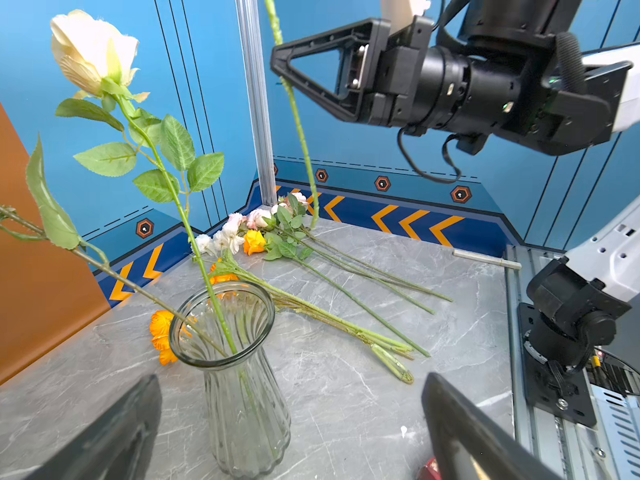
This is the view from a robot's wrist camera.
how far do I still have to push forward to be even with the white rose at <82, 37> The white rose at <82, 37> is 22.8 centimeters ahead.
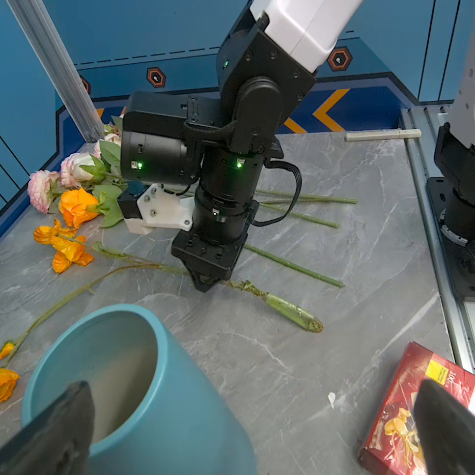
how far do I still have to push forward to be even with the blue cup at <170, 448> The blue cup at <170, 448> is 3.6 centimeters ahead.
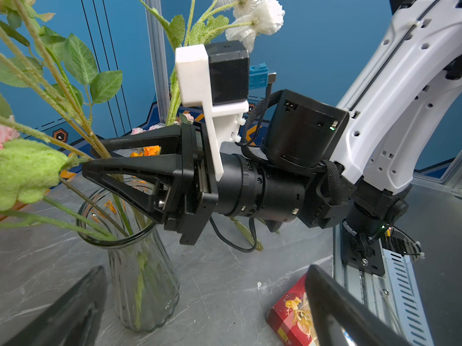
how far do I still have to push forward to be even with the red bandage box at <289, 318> The red bandage box at <289, 318> is 10.5 centimeters ahead.
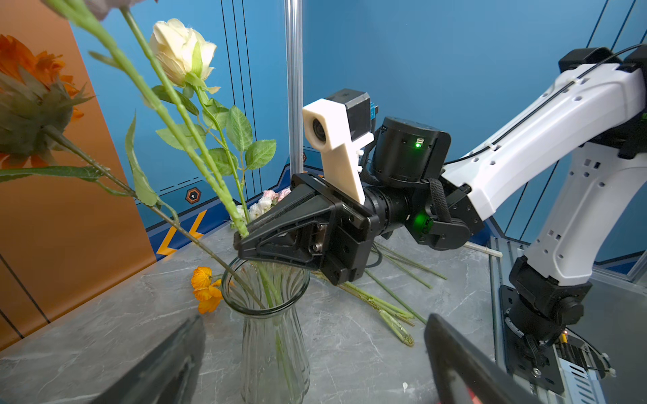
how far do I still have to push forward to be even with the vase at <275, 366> The vase at <275, 366> is 9.9 centimeters ahead.
